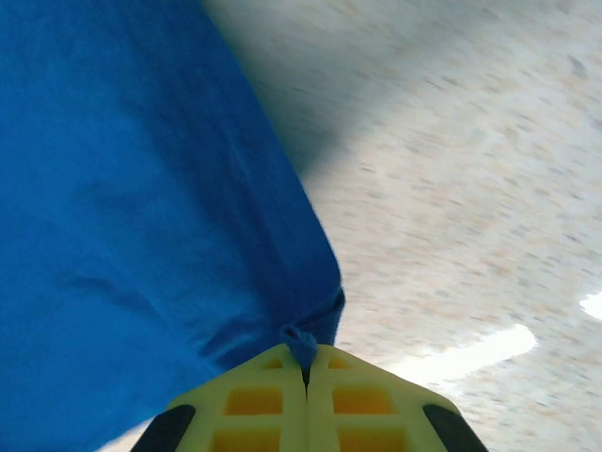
How do point (16, 194) and point (561, 99) compare, which is closer to the camera? -> Point (561, 99)
Need the farther of point (57, 79) and point (513, 68) from the camera. -> Point (57, 79)
So how far away from us is point (512, 166) in this picture? Roughly is fine. -> 160 mm
From where this photo was taken, how far away is point (472, 185)? Roughly is fine. -> 167 mm
how about point (413, 100), is it farther than 200 mm from the camera
True or false? -> False
